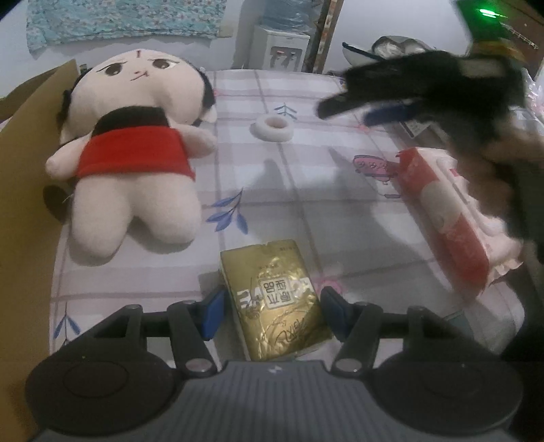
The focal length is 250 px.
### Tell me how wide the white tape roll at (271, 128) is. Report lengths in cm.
4.6 centimeters.

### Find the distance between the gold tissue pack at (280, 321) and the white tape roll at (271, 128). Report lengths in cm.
22.7 centimeters.

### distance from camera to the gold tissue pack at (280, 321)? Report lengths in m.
0.126 meters.

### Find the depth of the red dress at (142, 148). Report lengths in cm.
15.1 centimeters.

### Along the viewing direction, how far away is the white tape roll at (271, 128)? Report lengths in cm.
27.7 centimeters.

